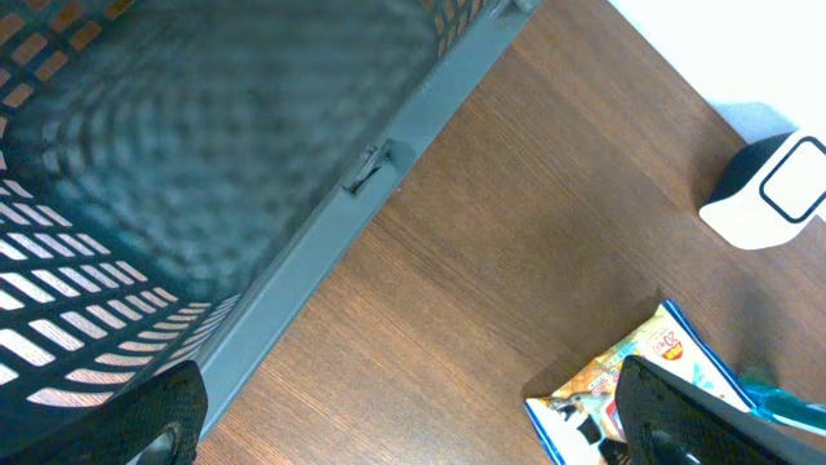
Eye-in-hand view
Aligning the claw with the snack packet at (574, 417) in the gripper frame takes 16.4 cm to the right and 28.3 cm down.
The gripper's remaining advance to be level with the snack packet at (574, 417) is 22.7 cm.
